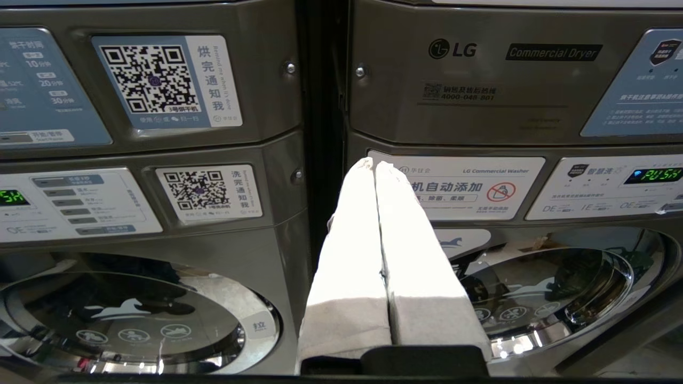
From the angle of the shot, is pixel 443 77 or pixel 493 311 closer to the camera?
pixel 443 77

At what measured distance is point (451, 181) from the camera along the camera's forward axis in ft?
1.287

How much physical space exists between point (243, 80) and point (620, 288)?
30.18 inches

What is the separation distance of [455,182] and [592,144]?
0.141m

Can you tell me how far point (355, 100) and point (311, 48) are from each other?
0.064 m

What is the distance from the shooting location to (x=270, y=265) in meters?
0.514

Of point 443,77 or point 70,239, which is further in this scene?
point 70,239

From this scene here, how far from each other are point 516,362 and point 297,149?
902 millimetres

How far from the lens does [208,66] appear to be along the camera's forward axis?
0.285 meters

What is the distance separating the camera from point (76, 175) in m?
0.345

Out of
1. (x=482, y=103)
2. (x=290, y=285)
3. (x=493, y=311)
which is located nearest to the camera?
(x=482, y=103)

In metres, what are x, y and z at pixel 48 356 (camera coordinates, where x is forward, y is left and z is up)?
(0.667, 0.560, -0.312)

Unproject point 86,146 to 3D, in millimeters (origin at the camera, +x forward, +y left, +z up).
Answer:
(322, 235, 43)

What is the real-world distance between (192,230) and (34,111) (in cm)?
19.3

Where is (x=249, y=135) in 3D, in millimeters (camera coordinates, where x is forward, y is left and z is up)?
(340, 89, 57)

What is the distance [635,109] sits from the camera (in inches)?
12.85

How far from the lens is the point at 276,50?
0.298 meters

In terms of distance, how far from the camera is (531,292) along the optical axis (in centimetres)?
64.8

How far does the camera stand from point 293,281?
0.565 m

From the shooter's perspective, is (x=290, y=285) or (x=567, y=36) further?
(x=290, y=285)

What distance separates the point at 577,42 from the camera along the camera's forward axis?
0.907 ft

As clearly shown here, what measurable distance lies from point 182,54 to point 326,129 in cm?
18.1

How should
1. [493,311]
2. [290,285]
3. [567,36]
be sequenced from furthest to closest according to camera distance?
[493,311] → [290,285] → [567,36]
